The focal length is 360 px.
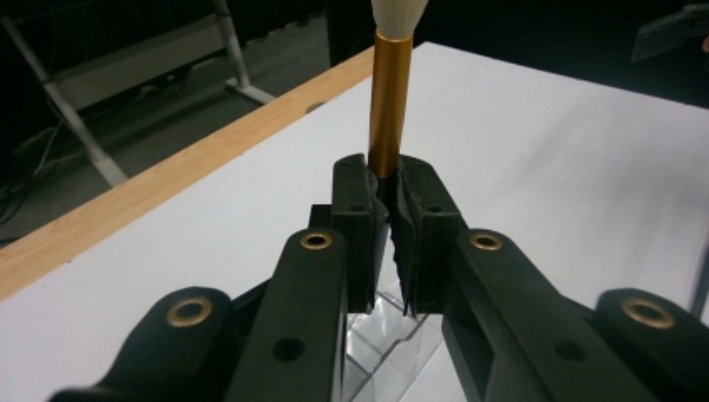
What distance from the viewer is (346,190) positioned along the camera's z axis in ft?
0.32

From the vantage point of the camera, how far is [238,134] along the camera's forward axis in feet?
1.64

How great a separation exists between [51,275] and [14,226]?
1.41 meters

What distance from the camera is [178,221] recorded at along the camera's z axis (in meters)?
0.36

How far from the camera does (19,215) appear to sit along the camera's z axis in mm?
1374

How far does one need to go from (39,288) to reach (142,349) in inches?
14.33

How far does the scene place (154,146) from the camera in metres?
1.61

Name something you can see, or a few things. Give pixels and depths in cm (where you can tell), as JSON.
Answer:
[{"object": "gold ferrule", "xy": [388, 91], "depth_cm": 9.7}, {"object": "holder", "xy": [392, 339]}]

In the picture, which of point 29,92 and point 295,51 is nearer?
point 29,92

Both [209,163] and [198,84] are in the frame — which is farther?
[198,84]

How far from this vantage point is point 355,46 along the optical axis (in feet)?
4.70

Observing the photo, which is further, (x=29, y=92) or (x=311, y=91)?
(x=29, y=92)

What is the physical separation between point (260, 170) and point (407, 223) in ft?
1.14

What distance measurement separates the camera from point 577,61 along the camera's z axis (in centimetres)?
76.2

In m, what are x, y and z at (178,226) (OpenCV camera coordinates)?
(-0.175, 0.025, 0.359)

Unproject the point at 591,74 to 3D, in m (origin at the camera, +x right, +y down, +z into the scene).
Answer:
(0.494, -0.264, 0.751)

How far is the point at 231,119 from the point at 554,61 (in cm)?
137.5

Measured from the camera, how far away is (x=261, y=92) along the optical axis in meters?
1.81
